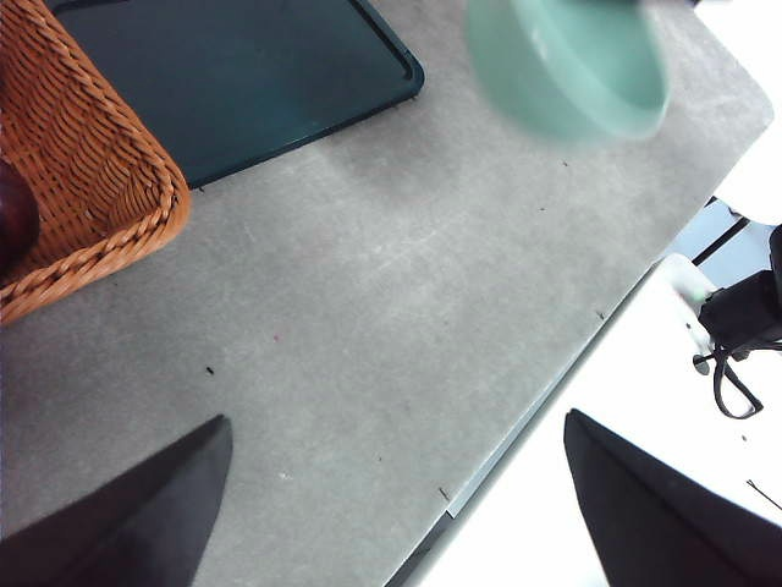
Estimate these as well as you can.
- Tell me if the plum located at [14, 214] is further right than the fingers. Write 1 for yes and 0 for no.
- 0
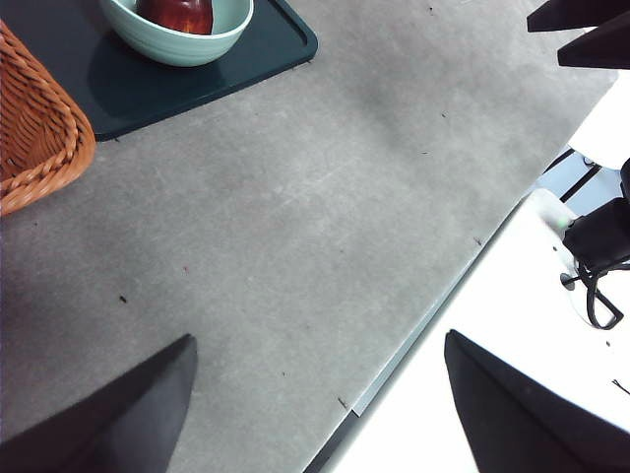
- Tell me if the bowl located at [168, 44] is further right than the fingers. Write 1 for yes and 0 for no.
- 0
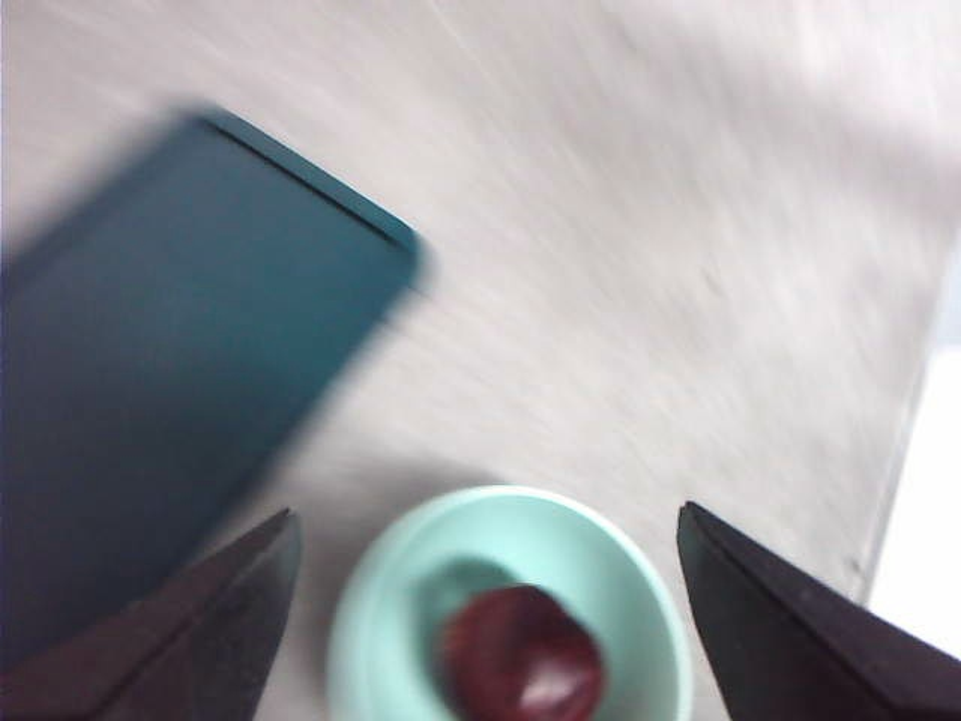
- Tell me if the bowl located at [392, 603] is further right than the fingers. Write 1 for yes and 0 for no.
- 0
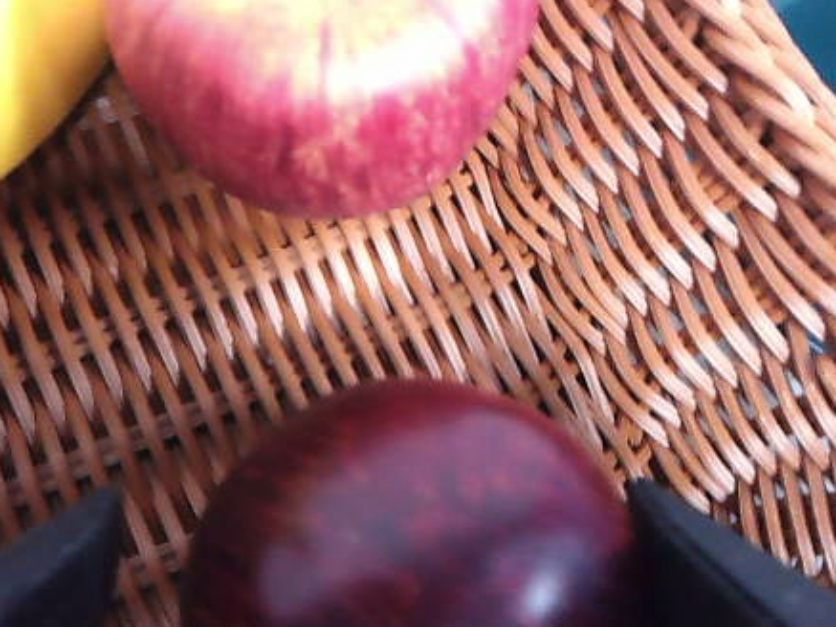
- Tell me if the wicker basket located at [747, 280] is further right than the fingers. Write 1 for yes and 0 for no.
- 1
